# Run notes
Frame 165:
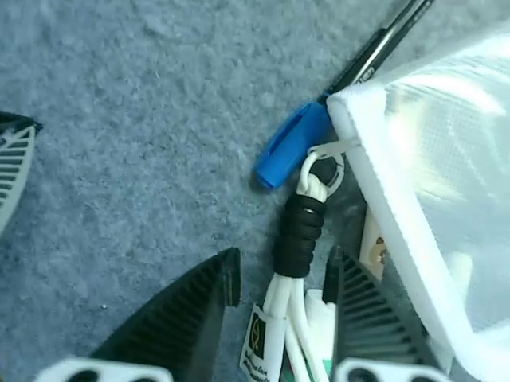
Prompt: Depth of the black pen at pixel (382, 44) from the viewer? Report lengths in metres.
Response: 0.153

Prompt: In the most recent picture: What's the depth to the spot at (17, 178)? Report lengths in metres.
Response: 0.125

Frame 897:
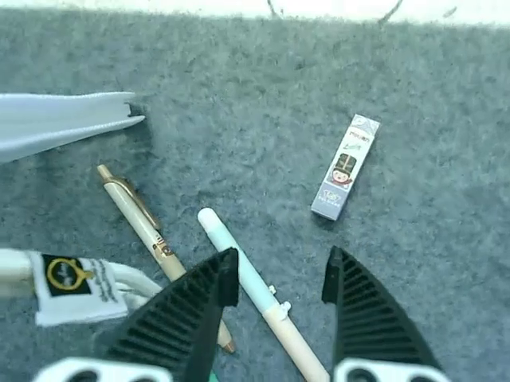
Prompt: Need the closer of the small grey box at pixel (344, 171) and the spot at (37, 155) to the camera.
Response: small grey box at pixel (344, 171)

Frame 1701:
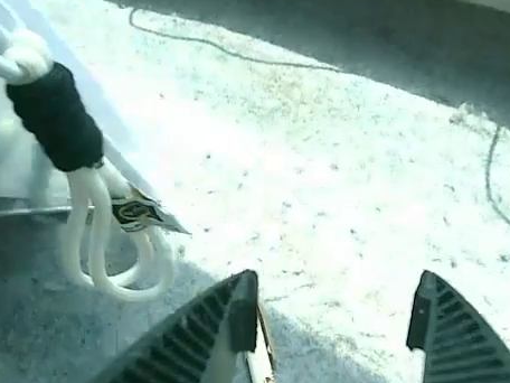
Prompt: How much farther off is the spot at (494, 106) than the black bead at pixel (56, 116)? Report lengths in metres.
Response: 0.168

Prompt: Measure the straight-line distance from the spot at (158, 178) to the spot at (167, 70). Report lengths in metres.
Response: 0.104

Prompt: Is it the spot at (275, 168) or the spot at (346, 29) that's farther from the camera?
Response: spot at (346, 29)

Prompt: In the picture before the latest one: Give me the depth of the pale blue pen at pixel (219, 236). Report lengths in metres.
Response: 0.215

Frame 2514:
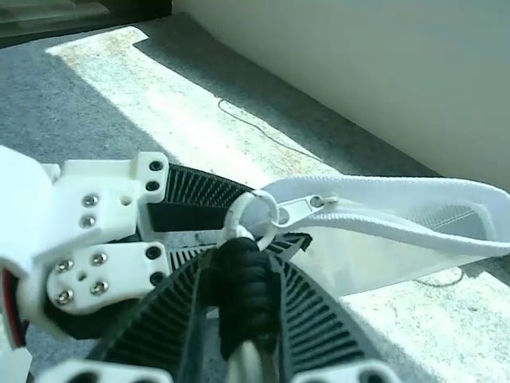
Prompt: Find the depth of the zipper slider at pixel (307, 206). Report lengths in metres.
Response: 0.159

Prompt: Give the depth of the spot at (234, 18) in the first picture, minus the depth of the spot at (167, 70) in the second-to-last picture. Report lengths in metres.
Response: -0.233

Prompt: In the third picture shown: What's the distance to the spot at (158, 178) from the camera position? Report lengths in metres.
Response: 0.329

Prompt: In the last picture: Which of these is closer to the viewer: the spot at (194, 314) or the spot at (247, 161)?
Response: spot at (194, 314)

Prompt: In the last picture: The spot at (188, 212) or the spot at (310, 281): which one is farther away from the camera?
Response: spot at (188, 212)

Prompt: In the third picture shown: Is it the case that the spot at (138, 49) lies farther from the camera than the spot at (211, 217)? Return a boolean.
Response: True

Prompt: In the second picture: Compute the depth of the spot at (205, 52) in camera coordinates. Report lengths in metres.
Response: 0.242

